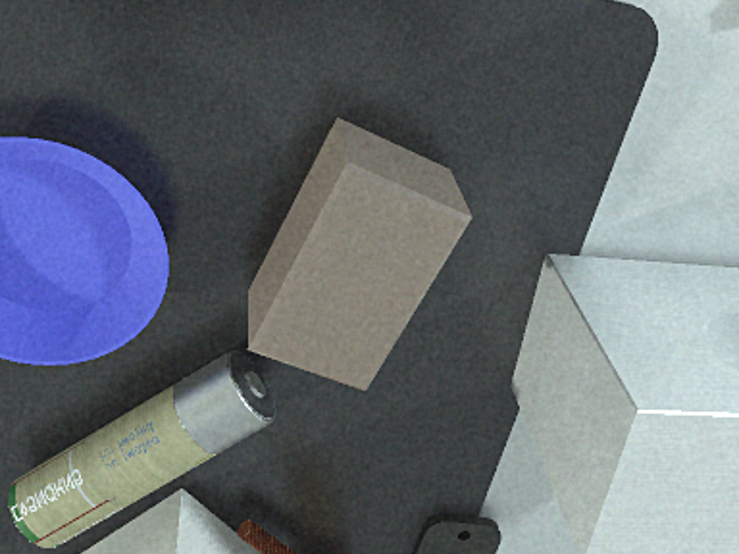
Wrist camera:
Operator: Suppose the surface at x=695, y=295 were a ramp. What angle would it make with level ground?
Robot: 90 degrees.
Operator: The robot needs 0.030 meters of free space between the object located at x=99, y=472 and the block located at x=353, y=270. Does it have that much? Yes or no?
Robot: No.
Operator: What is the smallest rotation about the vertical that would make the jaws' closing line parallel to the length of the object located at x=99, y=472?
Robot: 31 degrees.
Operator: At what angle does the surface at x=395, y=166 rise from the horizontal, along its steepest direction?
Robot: 90 degrees.
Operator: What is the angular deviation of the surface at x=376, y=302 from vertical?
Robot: 90 degrees.
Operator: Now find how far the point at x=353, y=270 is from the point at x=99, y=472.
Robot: 0.087 meters.
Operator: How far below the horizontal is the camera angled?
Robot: 60 degrees.
